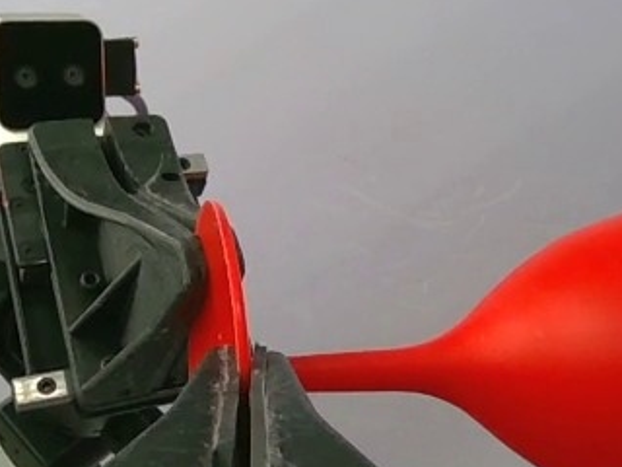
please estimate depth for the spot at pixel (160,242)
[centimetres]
18.7 cm
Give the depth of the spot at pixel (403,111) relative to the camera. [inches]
31.8 in
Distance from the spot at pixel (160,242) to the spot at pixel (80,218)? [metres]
0.068 m
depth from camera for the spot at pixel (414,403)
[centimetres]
84.8 cm
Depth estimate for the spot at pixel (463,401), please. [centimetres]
16.9 cm
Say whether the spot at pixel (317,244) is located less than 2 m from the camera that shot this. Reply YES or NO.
YES
